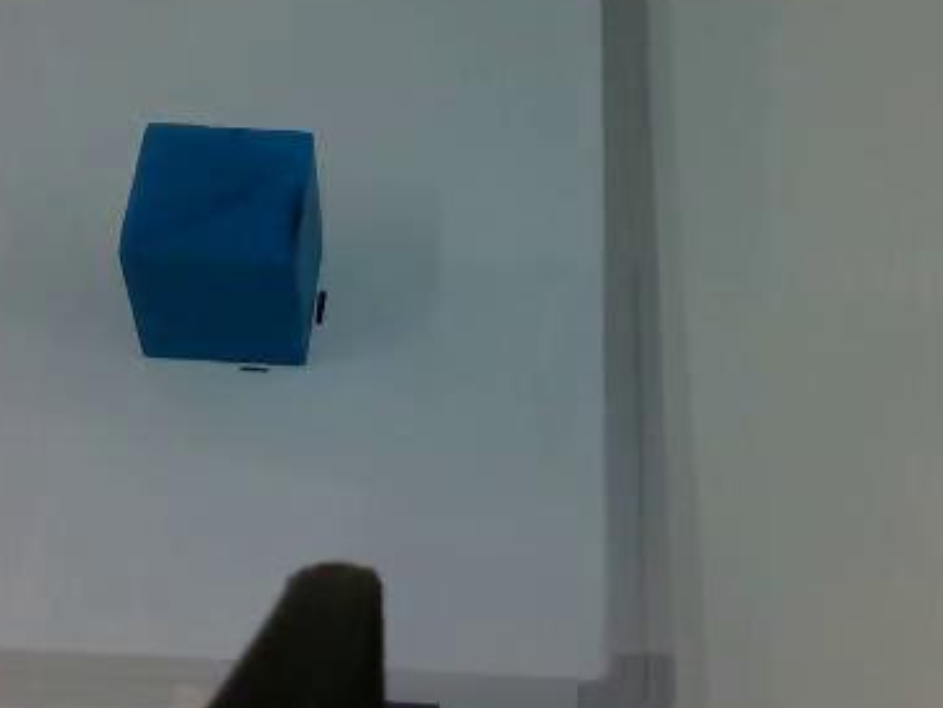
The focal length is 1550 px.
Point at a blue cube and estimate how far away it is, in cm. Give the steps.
Location: (228, 241)
Edges: (216, 362), (230, 129)
Size in pixels = √((230 - 216)² + (362 - 129)²) = 233 px
Actual size ≈ 6.8 cm
Distance = focal length × actual size / size in pixels = 1550 × 6.8 / 233 = 45.2 cm
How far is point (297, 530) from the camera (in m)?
0.43
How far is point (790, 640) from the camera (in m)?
0.41
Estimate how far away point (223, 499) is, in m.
0.43
